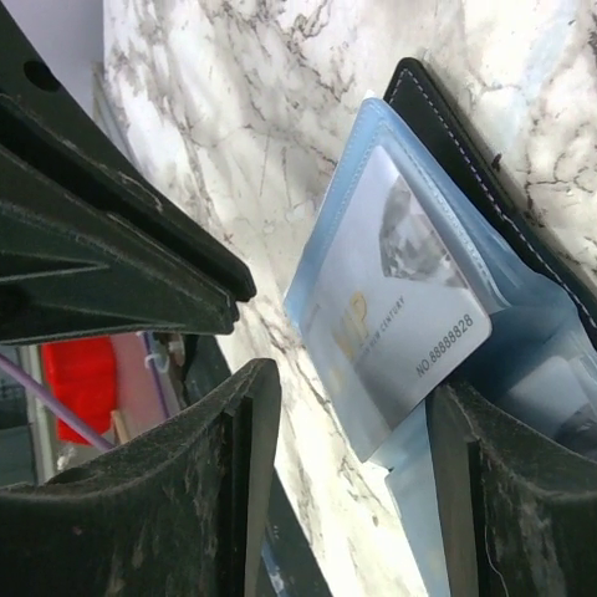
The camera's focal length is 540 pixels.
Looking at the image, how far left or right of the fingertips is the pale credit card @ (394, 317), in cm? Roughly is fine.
right 1 centimeter

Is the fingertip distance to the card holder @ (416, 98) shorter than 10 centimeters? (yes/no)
yes

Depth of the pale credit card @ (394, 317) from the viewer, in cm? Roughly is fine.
13 centimeters

